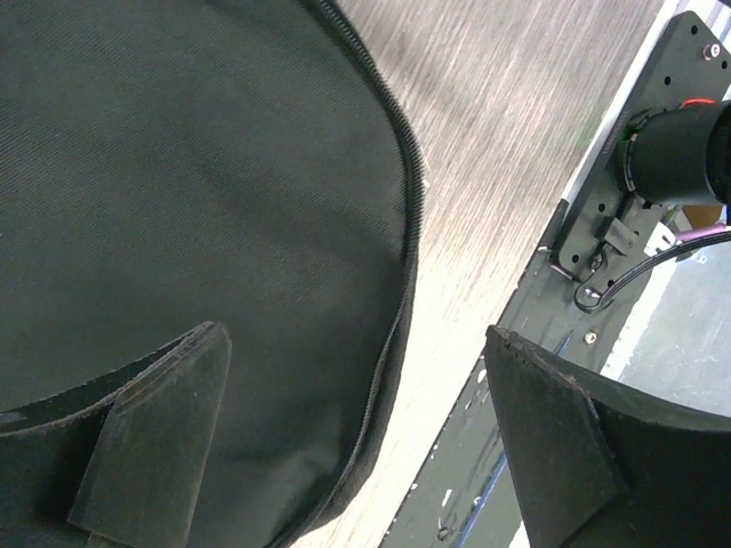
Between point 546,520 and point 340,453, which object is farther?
point 340,453

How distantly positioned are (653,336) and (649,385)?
0.042 meters

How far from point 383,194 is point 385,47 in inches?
4.33

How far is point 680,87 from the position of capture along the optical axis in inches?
12.29

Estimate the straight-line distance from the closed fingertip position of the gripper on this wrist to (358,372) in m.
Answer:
0.060

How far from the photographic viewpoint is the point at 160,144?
16.8cm

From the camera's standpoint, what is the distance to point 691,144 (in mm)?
261

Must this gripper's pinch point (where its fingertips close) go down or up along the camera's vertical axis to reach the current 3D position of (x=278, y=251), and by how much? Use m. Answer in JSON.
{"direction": "up", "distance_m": 0.029}

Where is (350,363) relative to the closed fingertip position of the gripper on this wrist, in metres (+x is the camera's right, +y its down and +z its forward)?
(-0.004, 0.021, 0.055)

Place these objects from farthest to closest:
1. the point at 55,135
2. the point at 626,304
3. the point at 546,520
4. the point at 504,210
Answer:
the point at 626,304 → the point at 504,210 → the point at 55,135 → the point at 546,520

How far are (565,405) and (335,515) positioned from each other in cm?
15.3

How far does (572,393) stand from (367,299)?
0.121 meters

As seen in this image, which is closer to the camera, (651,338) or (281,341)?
(281,341)

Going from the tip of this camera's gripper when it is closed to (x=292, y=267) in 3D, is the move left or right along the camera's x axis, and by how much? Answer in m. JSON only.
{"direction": "left", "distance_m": 0.028}

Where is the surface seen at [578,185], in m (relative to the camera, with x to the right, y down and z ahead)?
(0.147, -0.063, 0.309)

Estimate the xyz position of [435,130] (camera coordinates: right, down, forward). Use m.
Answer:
(0.041, -0.087, 0.266)

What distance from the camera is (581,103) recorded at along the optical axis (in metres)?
0.298

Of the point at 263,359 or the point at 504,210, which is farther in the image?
the point at 504,210

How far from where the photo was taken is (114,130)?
16.2 centimetres

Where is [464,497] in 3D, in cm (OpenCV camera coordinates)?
(7.1, 16.0, 32.3)

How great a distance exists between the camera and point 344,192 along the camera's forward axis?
0.187 m

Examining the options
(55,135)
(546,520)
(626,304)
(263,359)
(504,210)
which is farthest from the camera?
(626,304)

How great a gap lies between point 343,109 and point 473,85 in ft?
0.409

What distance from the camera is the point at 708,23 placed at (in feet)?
1.056

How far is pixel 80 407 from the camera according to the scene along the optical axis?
0.078 m

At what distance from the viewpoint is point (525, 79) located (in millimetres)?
281
